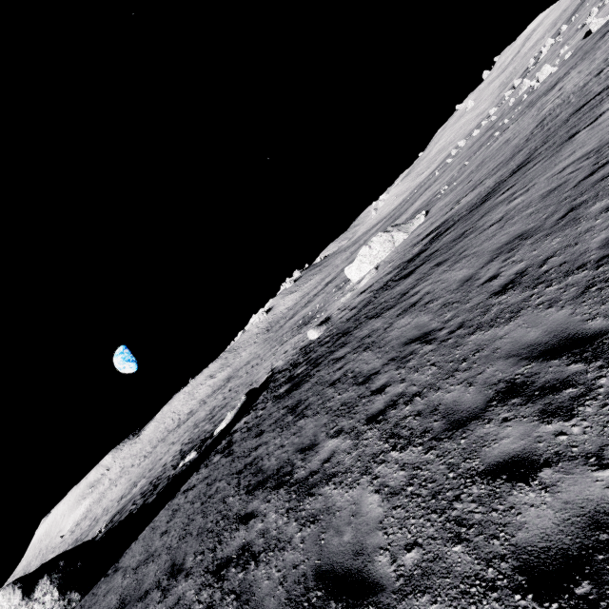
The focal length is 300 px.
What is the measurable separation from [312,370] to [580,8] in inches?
3575

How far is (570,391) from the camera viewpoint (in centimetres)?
356

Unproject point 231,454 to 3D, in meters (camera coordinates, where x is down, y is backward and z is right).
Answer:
(6.22, -12.63, -3.02)

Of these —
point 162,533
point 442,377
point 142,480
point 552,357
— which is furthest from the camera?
point 142,480

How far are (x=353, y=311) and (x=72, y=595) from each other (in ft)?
56.4

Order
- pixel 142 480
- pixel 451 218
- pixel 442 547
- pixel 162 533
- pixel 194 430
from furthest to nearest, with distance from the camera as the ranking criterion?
pixel 142 480
pixel 194 430
pixel 451 218
pixel 162 533
pixel 442 547

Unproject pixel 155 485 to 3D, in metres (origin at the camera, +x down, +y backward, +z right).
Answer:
(14.46, -24.30, -11.88)

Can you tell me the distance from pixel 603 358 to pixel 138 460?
81.9 meters

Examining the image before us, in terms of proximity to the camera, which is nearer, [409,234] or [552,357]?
[552,357]

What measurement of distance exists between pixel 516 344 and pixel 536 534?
302 cm

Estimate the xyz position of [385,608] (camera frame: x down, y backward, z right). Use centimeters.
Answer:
(311, -311, 83)

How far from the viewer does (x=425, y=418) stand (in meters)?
5.16

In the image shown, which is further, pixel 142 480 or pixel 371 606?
pixel 142 480

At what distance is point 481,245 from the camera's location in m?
10.6

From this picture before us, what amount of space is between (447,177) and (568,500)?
47.3 meters

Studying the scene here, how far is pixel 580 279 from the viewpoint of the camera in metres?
5.12

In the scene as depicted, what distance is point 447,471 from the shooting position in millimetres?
3934

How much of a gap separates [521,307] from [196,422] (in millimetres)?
47522

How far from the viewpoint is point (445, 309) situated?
334 inches

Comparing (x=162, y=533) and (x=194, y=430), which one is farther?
(x=194, y=430)

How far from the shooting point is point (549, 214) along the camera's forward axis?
835 centimetres

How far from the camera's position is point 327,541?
448cm

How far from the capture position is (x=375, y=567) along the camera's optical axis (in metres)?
3.58
